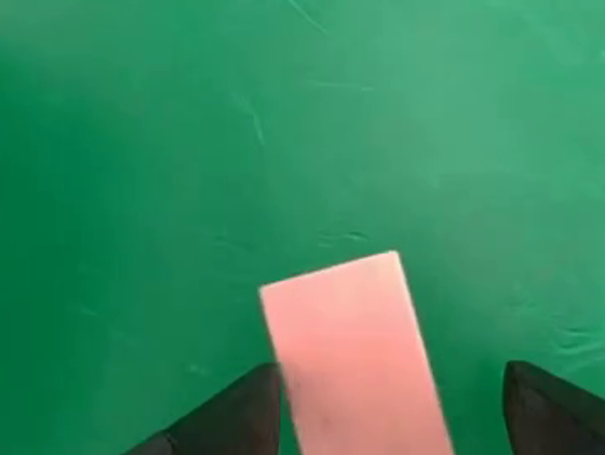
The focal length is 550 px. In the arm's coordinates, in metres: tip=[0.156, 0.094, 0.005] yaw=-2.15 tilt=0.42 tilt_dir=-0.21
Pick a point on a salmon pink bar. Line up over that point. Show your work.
Salmon pink bar: at (367, 413)
Going straight down, the gripper lands at: (388, 382)
Gap right in the picture ≈ -0.004 m
Gap up in the picture ≈ -0.006 m
Picture right, in the arm's axes = (cos(yaw), sin(yaw)) = (cos(-2.15), sin(-2.15)) = (-0.547, -0.837)
Picture up, in the arm's axes = (-sin(yaw), cos(yaw)) = (0.837, -0.547)
Move = gap right × picture right + gap up × picture up = -0.004 × (-0.547, -0.837) + (-0.006) × (0.837, -0.547) = (-0.003, 0.007) m
New position = tip + move = (0.156, 0.094) + (-0.003, 0.007) = (0.153, 0.101) m
Distance to move = √((-0.003)² + 0.007²) = 0.008 m
Already lined up (within 0.02 m)? 0.008 < 0.02, so yes
